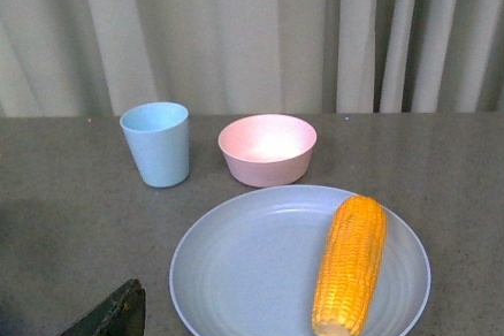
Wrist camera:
How far left or right should I steer the arm to line up with the ribbed yellow-orange corn? [m]
Answer:
right 0.045 meters
Which direction and how far sideways to align the fingertips with the plate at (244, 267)? [m]
Answer:
left 0.056 meters
In the direction the gripper is pointing, how far off is the plate? [m]
Answer:
0.258 meters
